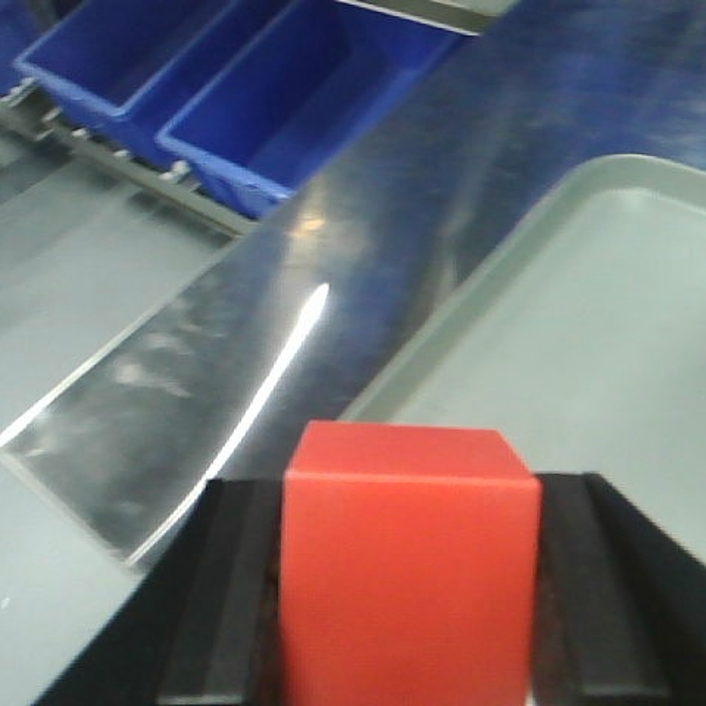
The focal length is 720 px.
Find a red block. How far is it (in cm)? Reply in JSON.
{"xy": [412, 521], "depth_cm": 9.4}
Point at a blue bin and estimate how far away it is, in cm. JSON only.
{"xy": [328, 69], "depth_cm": 117.9}
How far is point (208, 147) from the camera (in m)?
1.072
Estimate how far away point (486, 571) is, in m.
0.096
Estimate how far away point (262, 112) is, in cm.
110.4
